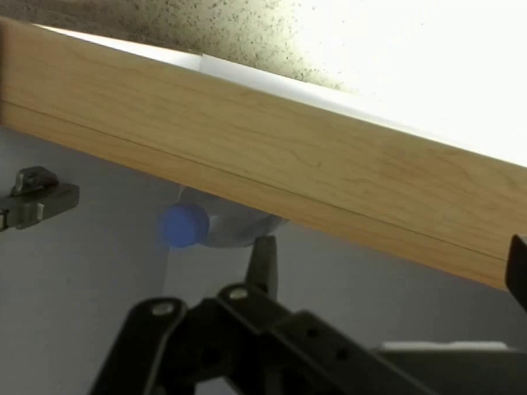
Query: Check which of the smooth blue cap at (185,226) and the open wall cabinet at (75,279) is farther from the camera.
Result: The open wall cabinet
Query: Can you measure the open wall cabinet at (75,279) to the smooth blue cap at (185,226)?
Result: 202 millimeters
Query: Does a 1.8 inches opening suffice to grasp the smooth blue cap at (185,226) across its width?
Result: Yes
